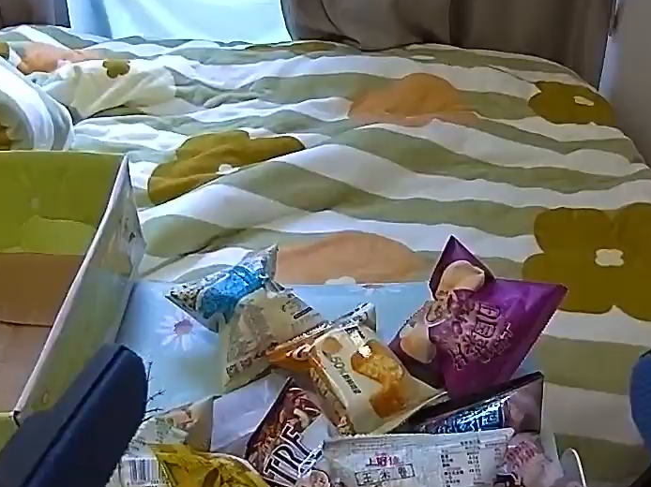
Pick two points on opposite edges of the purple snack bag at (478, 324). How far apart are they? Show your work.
Physical size ≈ 9.0 cm
Endpoints: (432, 299), (527, 351)
Size in the image = √((527 - 432)² + (351 - 299)²) = 108 px
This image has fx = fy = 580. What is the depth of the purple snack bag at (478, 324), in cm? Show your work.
Depth = focal length × physical size / size in the image = 580 × 9.0 / 108 = 48.3 cm
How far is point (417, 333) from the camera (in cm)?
45.9
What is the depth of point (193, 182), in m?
0.978
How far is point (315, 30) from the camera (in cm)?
152.1
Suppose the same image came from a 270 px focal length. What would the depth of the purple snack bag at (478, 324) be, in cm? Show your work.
Depth = focal length × physical size / size in the image = 270 × 9.0 / 108 = 22.5 cm
